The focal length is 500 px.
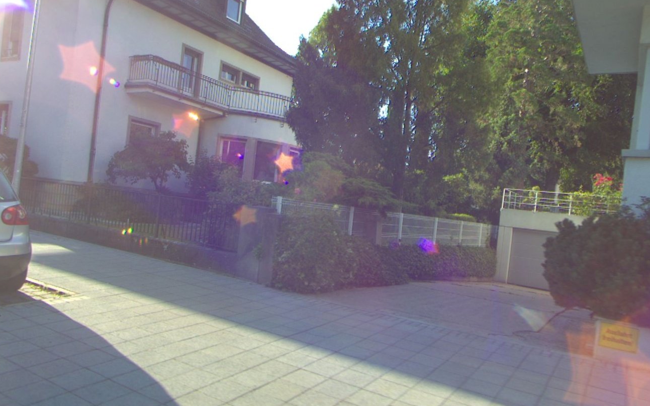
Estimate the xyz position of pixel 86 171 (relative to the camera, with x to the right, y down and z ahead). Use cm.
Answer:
(-791, -101, 1663)

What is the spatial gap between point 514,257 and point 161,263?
15084 mm

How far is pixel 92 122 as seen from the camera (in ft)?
54.6

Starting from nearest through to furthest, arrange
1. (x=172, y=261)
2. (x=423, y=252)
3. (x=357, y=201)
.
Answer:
(x=172, y=261) → (x=357, y=201) → (x=423, y=252)

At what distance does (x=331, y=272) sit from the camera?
7.78 metres

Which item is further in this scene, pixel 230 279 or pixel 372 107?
pixel 372 107

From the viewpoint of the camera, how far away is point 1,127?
1844 cm

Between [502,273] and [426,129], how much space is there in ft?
26.9

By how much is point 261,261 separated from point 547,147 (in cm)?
2862

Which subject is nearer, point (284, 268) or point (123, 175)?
point (284, 268)

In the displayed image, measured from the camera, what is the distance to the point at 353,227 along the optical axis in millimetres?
10310

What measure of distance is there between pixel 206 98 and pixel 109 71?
4422mm

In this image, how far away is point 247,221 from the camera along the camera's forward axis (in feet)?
25.5

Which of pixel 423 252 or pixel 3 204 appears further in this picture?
pixel 423 252

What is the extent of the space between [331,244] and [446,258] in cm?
742

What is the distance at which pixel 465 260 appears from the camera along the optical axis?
1598cm

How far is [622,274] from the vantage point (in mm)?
4963

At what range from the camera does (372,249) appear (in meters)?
9.67

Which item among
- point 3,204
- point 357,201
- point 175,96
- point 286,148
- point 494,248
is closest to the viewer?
point 3,204

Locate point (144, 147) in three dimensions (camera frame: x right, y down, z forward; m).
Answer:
(-6.00, -1.76, 16.65)

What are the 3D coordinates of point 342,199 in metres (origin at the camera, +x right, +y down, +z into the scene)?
(0.35, -0.06, 10.15)

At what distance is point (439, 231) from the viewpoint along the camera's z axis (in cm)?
1478

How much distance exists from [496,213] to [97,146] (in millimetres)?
16516
